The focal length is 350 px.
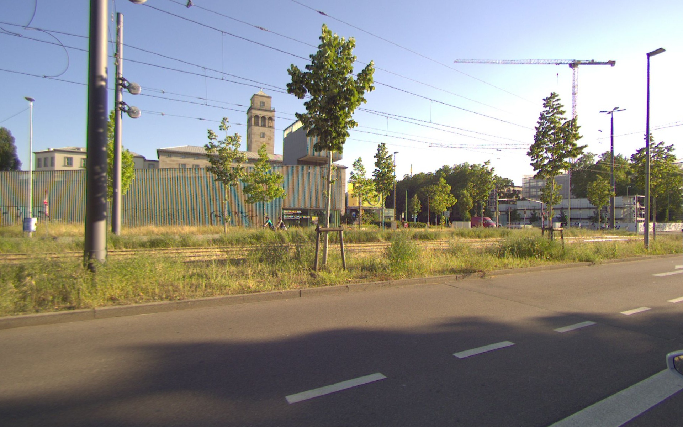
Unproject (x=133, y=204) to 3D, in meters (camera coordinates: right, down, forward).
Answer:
(-19.87, -1.02, 33.14)

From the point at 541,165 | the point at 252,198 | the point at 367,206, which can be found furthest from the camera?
the point at 367,206

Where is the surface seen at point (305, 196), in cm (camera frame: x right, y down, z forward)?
(-453, -218, 4119)

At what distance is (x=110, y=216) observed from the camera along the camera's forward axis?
26.9 metres

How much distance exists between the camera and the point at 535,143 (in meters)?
13.6

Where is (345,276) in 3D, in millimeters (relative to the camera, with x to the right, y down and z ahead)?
(36, 1215, 7377)

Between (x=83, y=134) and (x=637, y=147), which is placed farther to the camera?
(x=637, y=147)

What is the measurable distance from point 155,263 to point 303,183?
110 ft

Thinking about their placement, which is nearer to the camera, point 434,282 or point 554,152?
point 434,282

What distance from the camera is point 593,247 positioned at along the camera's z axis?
13592 millimetres

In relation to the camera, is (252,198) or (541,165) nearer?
(541,165)

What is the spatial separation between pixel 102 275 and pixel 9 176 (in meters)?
33.8

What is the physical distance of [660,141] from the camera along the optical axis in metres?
18.1

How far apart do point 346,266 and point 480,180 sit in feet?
73.4

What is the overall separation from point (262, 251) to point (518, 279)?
6.54 m

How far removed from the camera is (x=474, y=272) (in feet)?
28.4

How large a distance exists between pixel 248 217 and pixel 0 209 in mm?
20125

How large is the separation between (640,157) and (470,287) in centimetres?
1850

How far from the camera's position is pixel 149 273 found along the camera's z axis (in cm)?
624

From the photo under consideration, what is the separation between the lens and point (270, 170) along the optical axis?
39111 mm

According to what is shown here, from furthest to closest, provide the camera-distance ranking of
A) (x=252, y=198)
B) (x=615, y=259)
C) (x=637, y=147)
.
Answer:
1. (x=252, y=198)
2. (x=637, y=147)
3. (x=615, y=259)

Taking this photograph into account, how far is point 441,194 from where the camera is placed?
1844 inches

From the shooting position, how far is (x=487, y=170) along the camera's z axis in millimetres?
27600
